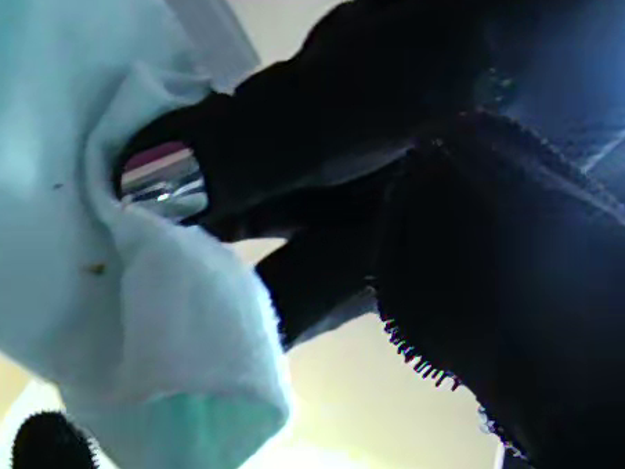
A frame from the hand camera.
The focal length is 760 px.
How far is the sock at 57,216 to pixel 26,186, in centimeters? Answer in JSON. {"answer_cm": 0.8}
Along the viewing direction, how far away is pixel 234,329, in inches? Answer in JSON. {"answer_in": 4.9}
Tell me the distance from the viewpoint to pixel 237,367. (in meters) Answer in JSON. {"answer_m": 0.121}
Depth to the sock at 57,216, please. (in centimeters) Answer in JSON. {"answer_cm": 13.1}
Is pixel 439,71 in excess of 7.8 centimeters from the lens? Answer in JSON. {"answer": true}
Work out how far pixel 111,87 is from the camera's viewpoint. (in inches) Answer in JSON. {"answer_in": 5.7}
